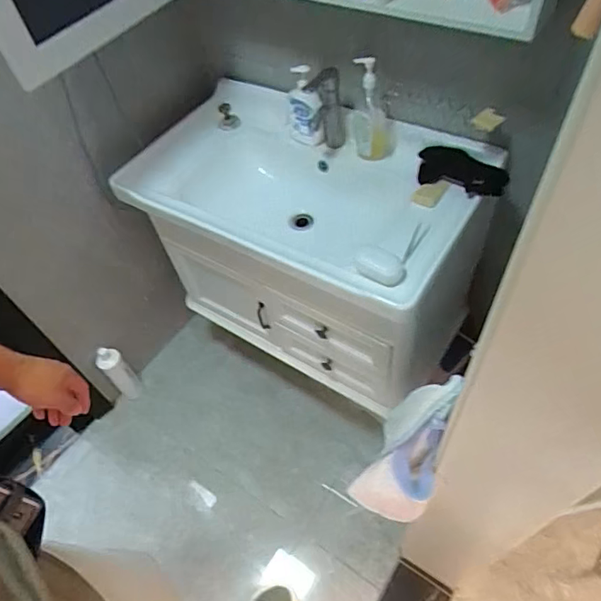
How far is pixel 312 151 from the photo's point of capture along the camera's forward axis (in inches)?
46.39

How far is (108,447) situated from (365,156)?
4.132 ft

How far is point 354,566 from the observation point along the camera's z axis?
51.88 inches

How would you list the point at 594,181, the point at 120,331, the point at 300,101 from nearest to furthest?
1. the point at 594,181
2. the point at 300,101
3. the point at 120,331

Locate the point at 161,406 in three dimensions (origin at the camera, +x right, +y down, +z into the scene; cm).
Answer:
(-48.6, 37.1, 165.6)

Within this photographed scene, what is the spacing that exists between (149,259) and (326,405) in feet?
2.56

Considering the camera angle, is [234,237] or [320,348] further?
[320,348]

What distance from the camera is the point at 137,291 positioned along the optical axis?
165.6 cm

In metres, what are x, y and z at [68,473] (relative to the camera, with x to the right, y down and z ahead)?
(-0.761, 0.568, 1.556)

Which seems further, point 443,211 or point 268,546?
point 268,546

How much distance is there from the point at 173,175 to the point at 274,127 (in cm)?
29.3

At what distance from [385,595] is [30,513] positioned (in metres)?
1.18

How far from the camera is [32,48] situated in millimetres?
818

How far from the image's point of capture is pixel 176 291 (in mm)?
1699

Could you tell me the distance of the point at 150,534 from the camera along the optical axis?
4.591 feet

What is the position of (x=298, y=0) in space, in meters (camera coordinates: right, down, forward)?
(-0.004, -0.564, 0.890)

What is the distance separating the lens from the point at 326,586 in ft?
4.27

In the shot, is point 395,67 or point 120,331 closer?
point 395,67

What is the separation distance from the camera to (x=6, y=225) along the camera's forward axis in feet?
4.80

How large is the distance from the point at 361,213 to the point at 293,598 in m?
0.98

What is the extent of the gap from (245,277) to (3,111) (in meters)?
0.63

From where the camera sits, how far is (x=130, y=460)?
1.56m

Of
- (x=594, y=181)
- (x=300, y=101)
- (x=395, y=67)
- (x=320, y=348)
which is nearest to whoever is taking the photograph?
(x=594, y=181)
